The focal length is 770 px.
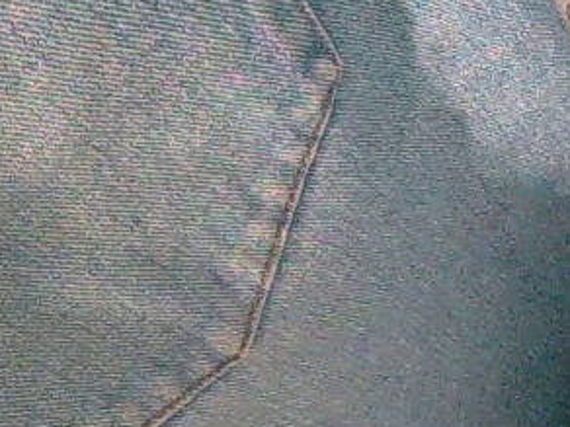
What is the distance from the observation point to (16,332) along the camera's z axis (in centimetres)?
15.0

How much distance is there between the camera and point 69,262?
6.02 inches

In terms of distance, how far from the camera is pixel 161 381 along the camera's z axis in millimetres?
167

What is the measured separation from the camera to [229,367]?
6.92 inches

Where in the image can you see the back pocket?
[32,197]

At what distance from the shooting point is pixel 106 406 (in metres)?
0.161

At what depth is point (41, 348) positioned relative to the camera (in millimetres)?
153

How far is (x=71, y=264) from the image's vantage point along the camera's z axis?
0.502 feet

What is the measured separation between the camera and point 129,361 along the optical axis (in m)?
0.163
